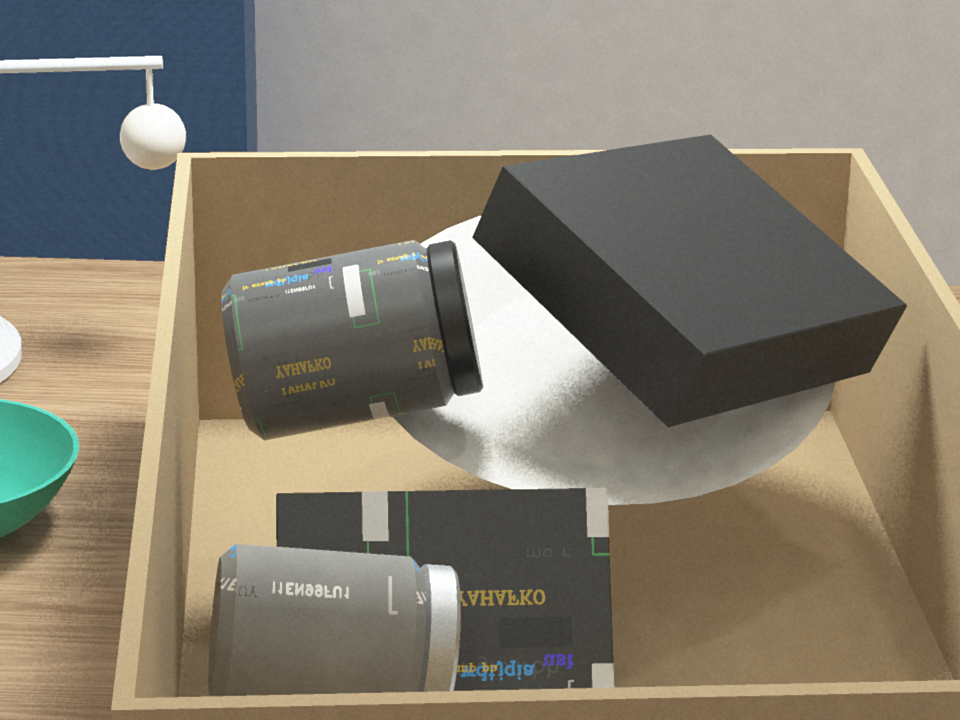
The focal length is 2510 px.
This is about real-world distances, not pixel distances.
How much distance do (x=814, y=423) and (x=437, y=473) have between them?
259mm

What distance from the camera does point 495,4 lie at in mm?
3440

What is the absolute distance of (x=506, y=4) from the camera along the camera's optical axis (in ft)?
11.29

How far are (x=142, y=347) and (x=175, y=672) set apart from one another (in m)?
0.45

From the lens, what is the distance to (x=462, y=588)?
1173 mm

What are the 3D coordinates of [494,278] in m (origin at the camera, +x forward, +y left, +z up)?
(1.392, -0.008, 0.045)

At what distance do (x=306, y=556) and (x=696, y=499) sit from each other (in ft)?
1.29

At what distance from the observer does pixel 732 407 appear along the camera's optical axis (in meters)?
1.24

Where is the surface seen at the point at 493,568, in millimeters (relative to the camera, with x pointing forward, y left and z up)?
(1176, -6, -97)

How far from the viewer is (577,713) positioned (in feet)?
3.02

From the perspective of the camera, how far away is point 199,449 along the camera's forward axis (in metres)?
1.48

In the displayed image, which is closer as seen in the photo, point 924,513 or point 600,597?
point 600,597

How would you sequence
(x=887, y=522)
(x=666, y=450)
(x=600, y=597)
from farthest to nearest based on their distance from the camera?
(x=887, y=522) → (x=666, y=450) → (x=600, y=597)

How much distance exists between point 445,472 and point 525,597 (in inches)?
11.27

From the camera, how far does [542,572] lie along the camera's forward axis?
117.7cm

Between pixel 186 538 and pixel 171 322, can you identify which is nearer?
pixel 171 322

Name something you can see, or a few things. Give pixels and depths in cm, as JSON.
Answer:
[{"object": "ball", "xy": [152, 136], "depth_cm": 151.5}]

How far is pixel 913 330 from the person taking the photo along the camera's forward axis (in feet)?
4.36
